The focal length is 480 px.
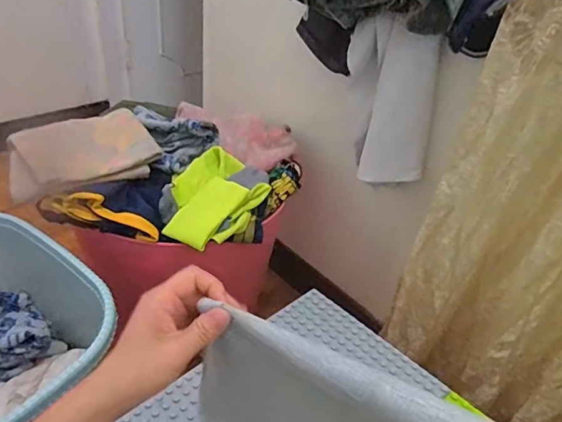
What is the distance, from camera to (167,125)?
0.873 m

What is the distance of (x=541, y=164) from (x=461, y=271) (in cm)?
19.7

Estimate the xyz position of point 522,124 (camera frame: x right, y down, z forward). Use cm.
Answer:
(30.0, -10.5, 63.1)

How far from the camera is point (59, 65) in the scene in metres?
1.706

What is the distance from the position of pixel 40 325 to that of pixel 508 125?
0.792 metres

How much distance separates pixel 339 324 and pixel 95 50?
1.397m

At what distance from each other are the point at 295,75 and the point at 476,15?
45.9 centimetres

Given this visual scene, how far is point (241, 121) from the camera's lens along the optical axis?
3.312 feet

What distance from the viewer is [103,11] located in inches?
63.41

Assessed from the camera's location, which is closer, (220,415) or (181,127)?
(220,415)

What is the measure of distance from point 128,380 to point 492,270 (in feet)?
2.013

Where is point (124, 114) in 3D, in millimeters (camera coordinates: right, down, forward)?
(-291, -174, 882)

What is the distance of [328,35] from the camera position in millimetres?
851

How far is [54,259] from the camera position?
0.886 metres

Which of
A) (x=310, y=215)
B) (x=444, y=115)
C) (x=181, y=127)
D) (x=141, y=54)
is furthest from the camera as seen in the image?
(x=141, y=54)

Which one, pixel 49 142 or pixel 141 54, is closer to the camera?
pixel 49 142

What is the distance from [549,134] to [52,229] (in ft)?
3.872

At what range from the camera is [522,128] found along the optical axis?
635mm

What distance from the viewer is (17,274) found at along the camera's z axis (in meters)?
0.846

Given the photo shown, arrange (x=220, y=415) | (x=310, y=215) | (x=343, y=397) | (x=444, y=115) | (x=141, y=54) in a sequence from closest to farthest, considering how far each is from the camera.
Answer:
(x=343, y=397)
(x=220, y=415)
(x=444, y=115)
(x=310, y=215)
(x=141, y=54)

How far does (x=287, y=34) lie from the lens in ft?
3.476

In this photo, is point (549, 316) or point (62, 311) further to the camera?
point (62, 311)

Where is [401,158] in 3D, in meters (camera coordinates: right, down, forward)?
(0.195, -0.083, 0.811)
